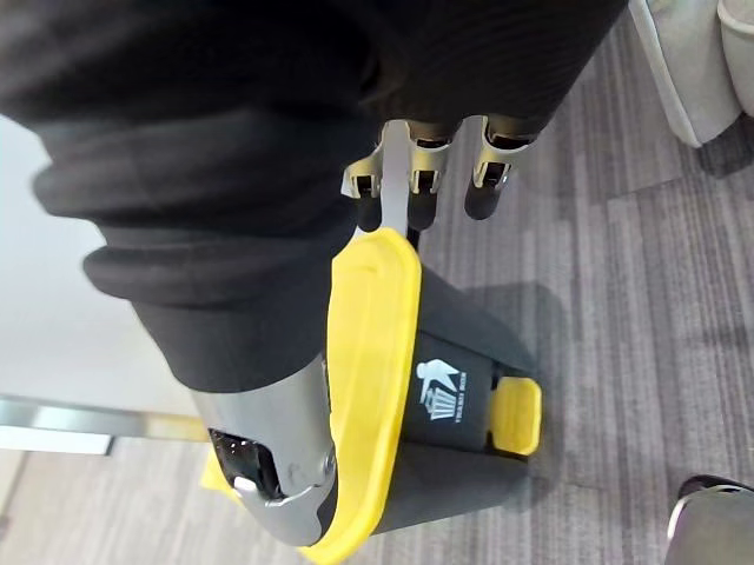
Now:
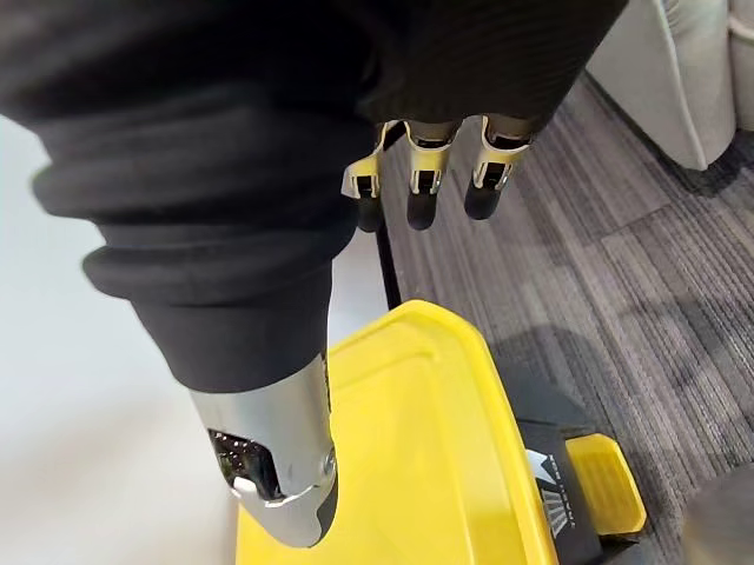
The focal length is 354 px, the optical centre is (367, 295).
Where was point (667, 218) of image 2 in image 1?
[672, 191]
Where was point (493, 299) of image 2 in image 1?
[497, 239]
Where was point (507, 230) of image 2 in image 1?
[532, 175]
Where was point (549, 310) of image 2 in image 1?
[538, 259]
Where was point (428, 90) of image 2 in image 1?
on the gripper
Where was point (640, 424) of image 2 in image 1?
[572, 363]
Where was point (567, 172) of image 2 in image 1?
[604, 127]
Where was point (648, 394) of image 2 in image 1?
[589, 342]
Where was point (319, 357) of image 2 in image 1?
on the gripper
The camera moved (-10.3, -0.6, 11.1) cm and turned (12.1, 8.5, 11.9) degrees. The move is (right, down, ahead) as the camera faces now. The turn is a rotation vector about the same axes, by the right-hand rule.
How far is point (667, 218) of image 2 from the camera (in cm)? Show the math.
Same point in image 1: (672, 191)
Lens distortion: small
Corrected for the turn = (672, 191) rotated by (-12.1, -8.5, -11.9) degrees = (563, 228)
Disparity in x = 563 - 667 = -104 px
Pixels from centre = 563 - 367 = 196 px
Depth = (focal length · move right - pixels from centre · move ahead) / disparity = (354 · (-10.3) - 196 · 11.1) / (-104) = (-3646.2 - 2175.6) / (-104) = -5821.8 / (-104) = 56.0 cm
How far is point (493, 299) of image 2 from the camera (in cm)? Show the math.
Same point in image 1: (497, 239)
Lens distortion: small
Corrected for the turn = (497, 239) rotated by (-12.1, -8.5, -11.9) degrees = (433, 296)
Disparity in x = 433 - 493 = -60 px
Pixels from centre = 433 - 367 = 66 px
Depth = (focal length · move right - pixels from centre · move ahead) / disparity = (354 · (-10.3) - 66 · 11.1) / (-60) = (-3646.2 - 732.6) / (-60) = -4378.8 / (-60) = 73.0 cm
